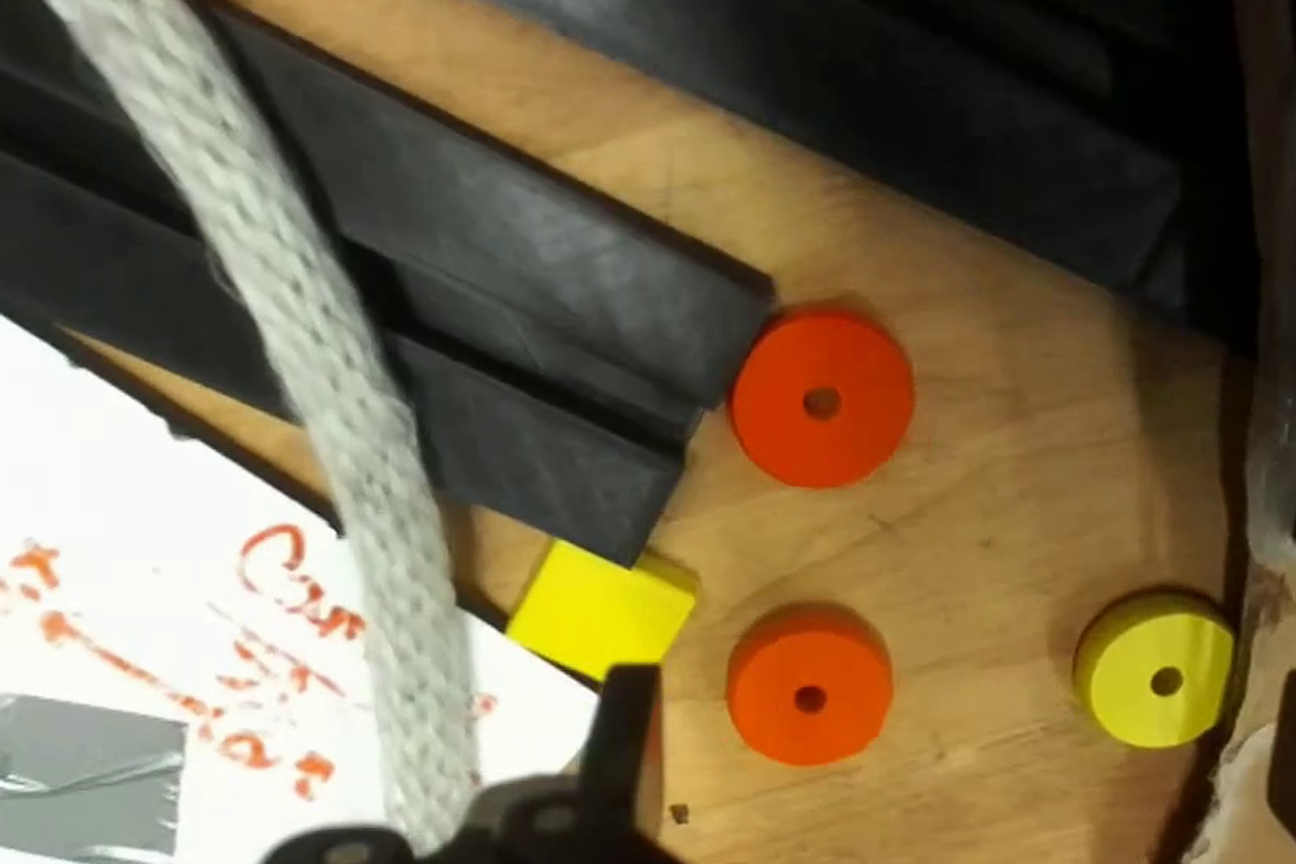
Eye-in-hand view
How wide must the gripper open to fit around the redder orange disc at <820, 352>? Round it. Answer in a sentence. The redder orange disc at <820, 352> measures 3 centimeters across.
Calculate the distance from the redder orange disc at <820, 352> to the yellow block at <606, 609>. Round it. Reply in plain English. Straight-line distance, the redder orange disc at <820, 352> to the yellow block at <606, 609>: 7 centimeters.
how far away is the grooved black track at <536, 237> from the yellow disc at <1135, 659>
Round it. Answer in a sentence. The direct distance between the yellow disc at <1135, 659> and the grooved black track at <536, 237> works out to 15 centimeters.
